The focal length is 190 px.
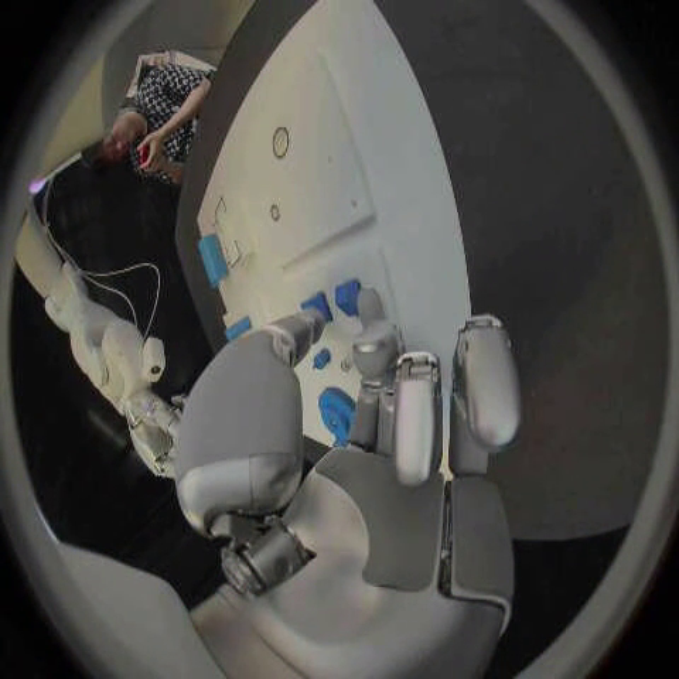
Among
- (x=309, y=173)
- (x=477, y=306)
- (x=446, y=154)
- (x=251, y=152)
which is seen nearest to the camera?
(x=446, y=154)

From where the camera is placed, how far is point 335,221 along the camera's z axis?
0.126 meters

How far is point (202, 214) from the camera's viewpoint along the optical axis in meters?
0.264

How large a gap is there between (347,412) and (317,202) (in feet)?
0.508

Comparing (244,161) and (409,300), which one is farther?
(244,161)

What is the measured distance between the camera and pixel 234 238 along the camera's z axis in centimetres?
19.4

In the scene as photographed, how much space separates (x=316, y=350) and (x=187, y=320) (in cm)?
64.9

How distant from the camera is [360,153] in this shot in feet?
0.337

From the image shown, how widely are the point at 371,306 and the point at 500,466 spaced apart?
0.515 feet

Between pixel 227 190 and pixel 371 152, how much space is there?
0.655ft

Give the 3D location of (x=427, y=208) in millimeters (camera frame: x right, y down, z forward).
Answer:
(50, -62, 96)

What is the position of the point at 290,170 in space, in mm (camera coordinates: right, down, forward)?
(-41, -110, 130)

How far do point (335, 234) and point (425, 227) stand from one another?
2.42 inches

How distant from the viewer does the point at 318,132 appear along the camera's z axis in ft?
0.347

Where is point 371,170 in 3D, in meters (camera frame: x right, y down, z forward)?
(0.019, -0.087, 0.104)

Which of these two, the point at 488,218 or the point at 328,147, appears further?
the point at 328,147

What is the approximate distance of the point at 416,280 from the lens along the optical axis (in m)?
0.115

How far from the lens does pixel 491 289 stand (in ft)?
0.303

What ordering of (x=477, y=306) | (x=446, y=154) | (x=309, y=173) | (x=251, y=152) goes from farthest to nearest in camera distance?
(x=251, y=152)
(x=309, y=173)
(x=477, y=306)
(x=446, y=154)

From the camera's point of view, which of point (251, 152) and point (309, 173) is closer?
point (309, 173)

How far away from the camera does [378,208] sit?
4.40 inches

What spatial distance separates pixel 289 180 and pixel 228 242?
0.382ft

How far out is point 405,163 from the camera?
0.092 meters
